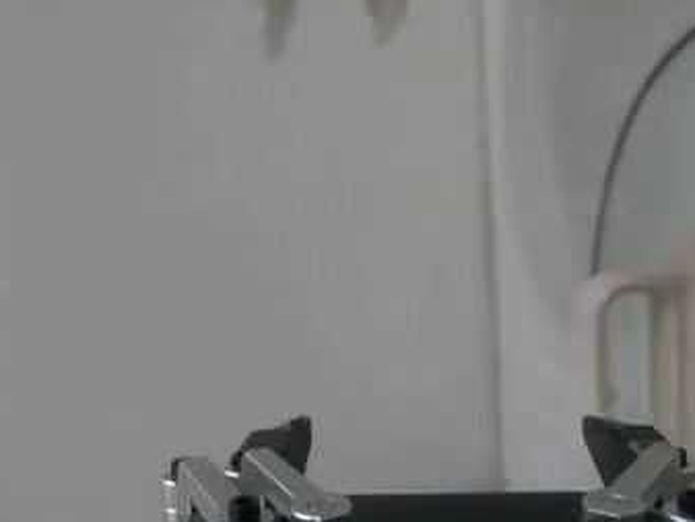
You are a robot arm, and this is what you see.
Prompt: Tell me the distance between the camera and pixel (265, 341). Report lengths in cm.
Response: It's roughly 66.7cm from the lens.

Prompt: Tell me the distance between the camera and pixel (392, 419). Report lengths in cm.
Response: It's roughly 68.0cm from the lens.

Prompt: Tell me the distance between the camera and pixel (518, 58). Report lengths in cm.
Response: It's roughly 53.5cm from the lens.

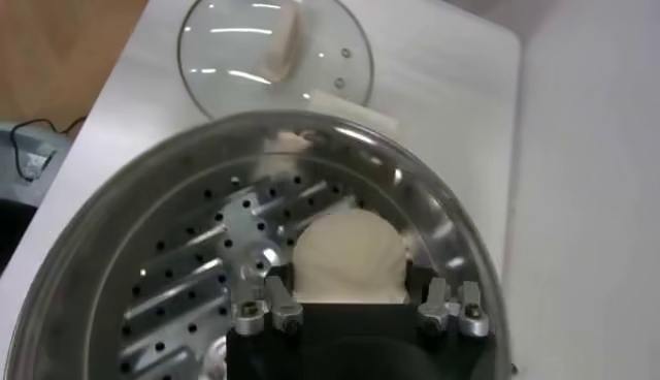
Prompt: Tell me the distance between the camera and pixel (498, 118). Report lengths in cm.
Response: It's roughly 56.4cm from the lens.

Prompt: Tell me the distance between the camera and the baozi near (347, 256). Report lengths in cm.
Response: It's roughly 21.6cm from the lens.

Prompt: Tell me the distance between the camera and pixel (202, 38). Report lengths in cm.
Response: It's roughly 47.9cm from the lens.

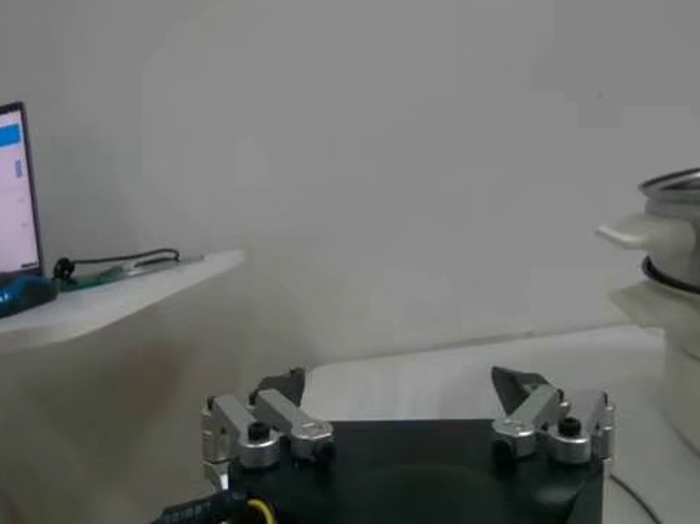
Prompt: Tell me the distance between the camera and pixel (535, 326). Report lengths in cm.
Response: It's roughly 68.8cm from the lens.

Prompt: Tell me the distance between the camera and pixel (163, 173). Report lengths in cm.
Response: It's roughly 76.8cm from the lens.

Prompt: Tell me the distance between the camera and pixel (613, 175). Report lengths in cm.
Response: It's roughly 62.8cm from the lens.

